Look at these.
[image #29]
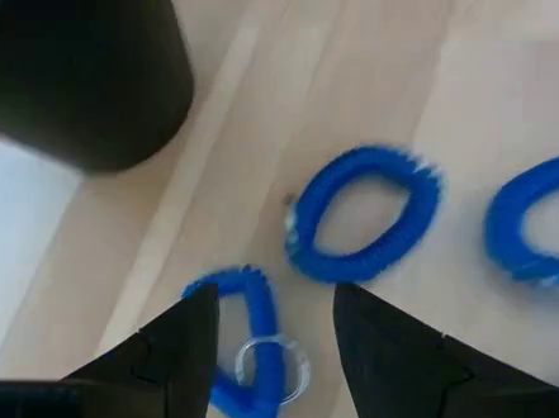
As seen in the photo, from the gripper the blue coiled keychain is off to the right.
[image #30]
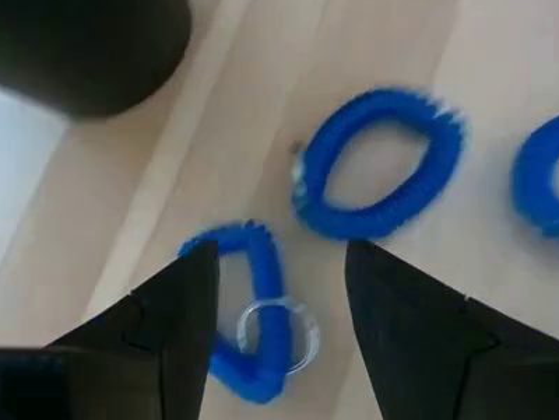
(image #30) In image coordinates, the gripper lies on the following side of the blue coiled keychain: left.
